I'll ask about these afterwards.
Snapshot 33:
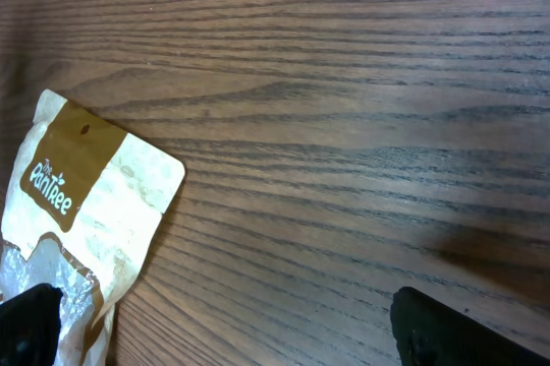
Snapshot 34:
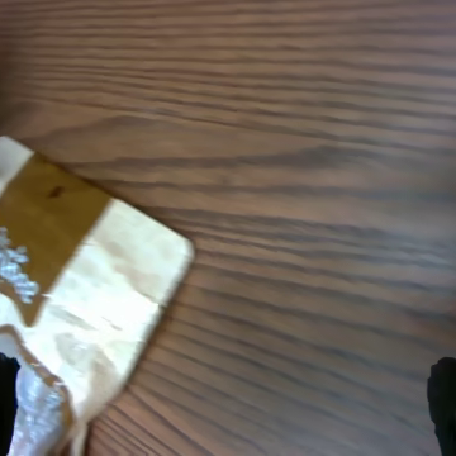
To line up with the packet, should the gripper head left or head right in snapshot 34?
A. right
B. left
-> B
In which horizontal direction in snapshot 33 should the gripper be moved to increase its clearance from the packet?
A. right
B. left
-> A
